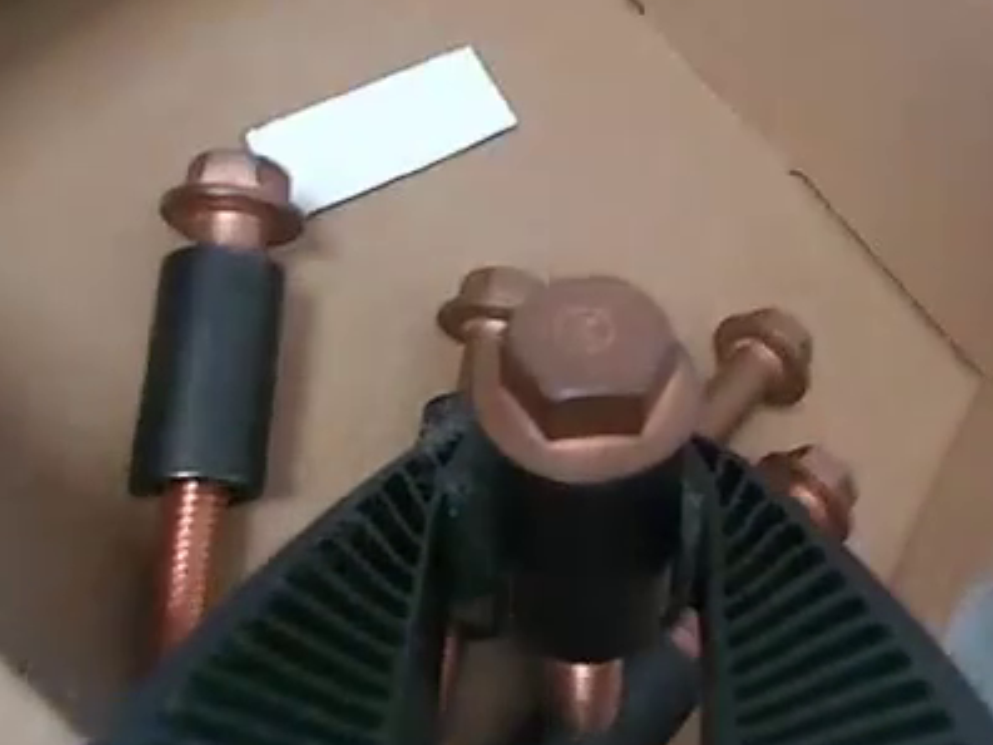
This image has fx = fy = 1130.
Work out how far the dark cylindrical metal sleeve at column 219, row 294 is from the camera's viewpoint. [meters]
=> Somewhere near 0.161 meters.
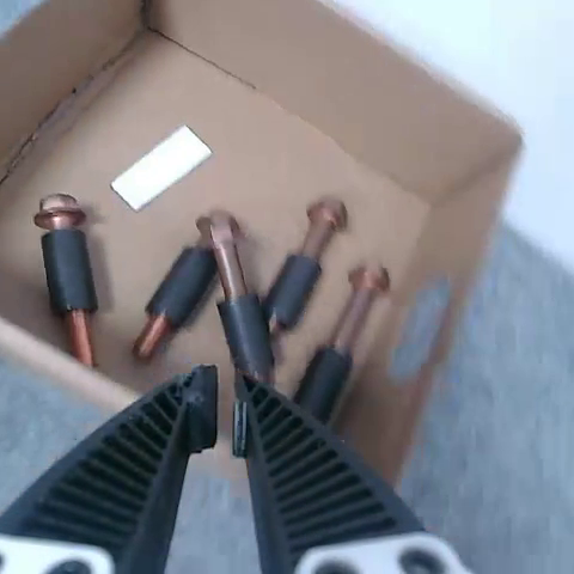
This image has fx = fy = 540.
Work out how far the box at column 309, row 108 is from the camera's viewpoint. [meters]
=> Somewhere near 0.275 meters.
